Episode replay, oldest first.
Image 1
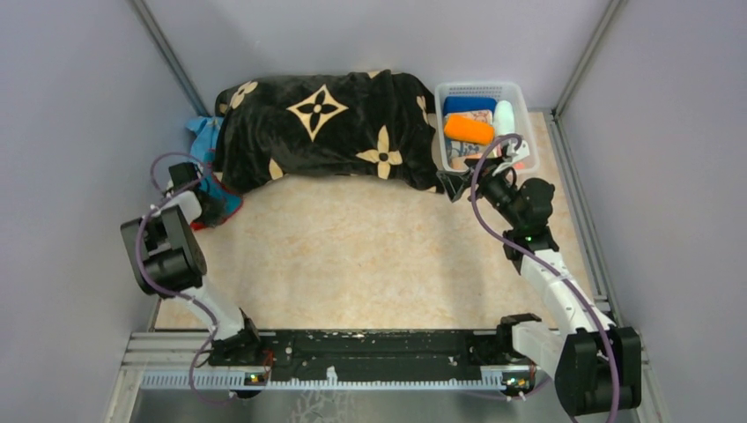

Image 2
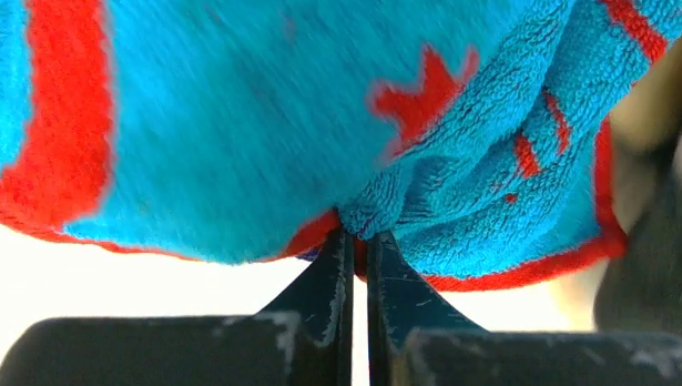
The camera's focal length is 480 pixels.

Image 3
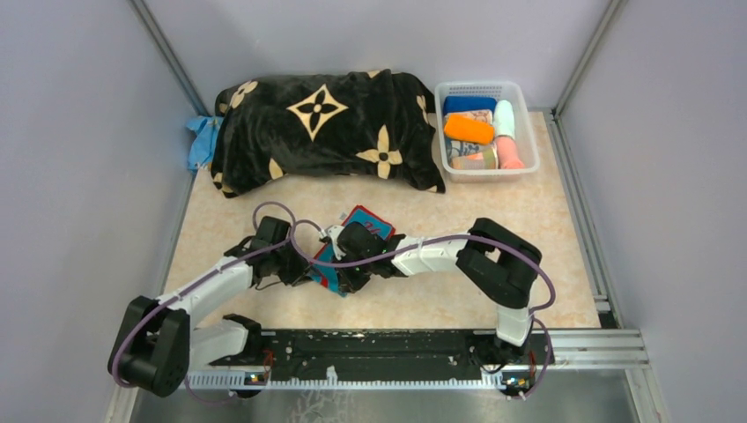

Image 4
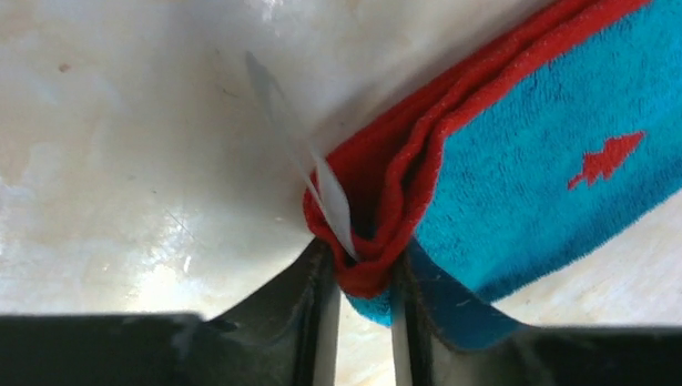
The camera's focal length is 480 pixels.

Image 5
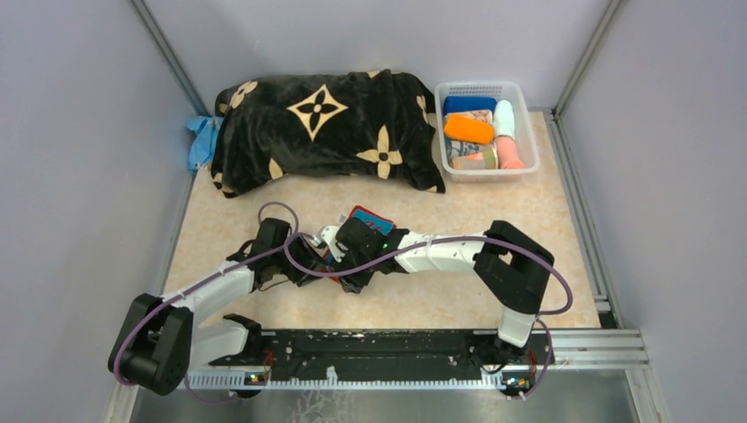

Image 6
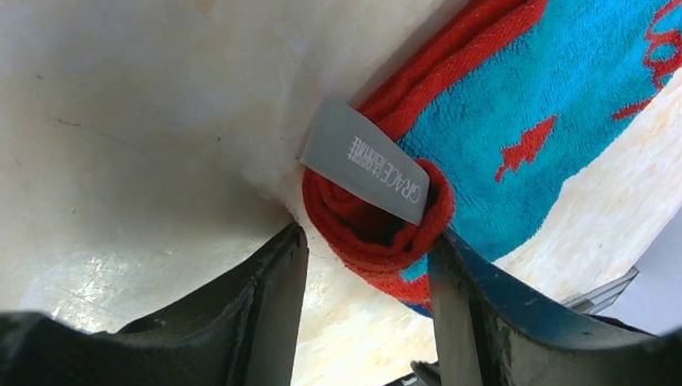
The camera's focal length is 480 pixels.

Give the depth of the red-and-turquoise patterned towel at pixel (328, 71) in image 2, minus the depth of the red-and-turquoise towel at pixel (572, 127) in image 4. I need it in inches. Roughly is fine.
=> -2 inches
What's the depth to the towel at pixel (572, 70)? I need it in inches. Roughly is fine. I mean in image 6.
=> 6 inches
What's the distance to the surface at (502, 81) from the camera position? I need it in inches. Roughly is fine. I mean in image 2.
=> 4 inches
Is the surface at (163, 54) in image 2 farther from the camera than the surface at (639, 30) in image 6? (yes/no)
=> No
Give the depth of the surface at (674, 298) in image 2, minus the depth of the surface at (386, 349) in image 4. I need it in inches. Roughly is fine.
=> -4 inches
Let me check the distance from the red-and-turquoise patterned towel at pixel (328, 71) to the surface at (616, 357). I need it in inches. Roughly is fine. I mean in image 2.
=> 3 inches
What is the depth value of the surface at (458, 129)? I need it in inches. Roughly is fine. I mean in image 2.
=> 5 inches
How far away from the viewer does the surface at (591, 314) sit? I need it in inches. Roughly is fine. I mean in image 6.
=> 26 inches
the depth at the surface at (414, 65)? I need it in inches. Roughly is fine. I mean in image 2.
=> 4 inches
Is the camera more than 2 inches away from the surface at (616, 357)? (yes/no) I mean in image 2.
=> No
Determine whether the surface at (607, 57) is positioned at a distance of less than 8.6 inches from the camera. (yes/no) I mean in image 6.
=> Yes
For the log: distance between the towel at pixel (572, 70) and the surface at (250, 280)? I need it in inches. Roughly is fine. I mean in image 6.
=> 5 inches
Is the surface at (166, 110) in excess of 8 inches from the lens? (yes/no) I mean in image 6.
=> No
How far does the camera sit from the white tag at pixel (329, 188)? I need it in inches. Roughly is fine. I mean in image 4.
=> 5 inches
